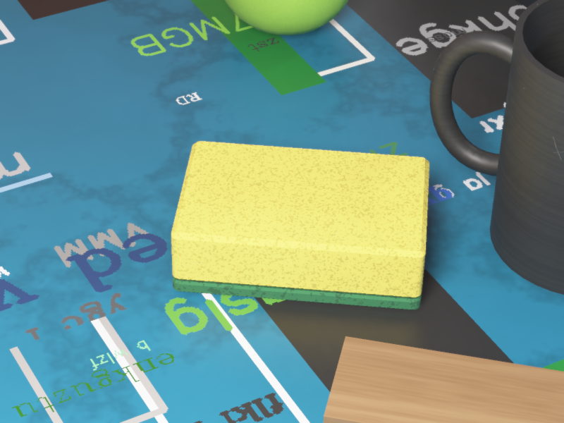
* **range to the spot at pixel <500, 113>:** 30.8 in
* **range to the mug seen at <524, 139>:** 25.6 in
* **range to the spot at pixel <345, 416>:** 22.7 in
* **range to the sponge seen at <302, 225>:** 26.0 in
